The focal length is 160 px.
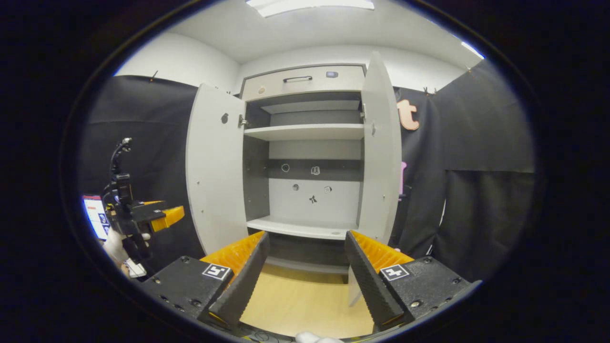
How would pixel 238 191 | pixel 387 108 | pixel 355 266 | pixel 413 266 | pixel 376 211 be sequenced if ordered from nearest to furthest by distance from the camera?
pixel 413 266
pixel 355 266
pixel 387 108
pixel 376 211
pixel 238 191

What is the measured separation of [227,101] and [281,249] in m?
0.867

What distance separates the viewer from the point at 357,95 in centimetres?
49.6

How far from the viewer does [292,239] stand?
817 millimetres

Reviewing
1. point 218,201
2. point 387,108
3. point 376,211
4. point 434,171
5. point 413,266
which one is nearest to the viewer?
point 413,266

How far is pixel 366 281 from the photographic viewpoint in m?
0.074

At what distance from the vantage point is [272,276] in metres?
0.684

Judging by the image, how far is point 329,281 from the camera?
0.650 meters

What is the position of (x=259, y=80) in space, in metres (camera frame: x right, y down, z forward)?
(-0.211, -0.480, 0.538)

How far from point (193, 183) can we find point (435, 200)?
1441mm

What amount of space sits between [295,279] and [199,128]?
911 millimetres

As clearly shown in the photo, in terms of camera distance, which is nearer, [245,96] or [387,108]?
[387,108]

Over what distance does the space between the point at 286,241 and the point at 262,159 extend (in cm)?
55.1

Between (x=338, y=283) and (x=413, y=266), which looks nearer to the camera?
(x=413, y=266)

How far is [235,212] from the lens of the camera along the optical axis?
1.869 feet

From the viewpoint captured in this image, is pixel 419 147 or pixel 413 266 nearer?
pixel 413 266

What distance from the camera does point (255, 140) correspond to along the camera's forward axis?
2.345 feet

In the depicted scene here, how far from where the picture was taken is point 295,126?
1.661 ft

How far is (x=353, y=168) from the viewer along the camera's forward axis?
81.3 cm

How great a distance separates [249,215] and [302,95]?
66.1cm

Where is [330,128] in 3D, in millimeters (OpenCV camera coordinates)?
(84, -182, 495)

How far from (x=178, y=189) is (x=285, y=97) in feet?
3.465

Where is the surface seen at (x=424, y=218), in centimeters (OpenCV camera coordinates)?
(92.9, 38.9, 89.4)
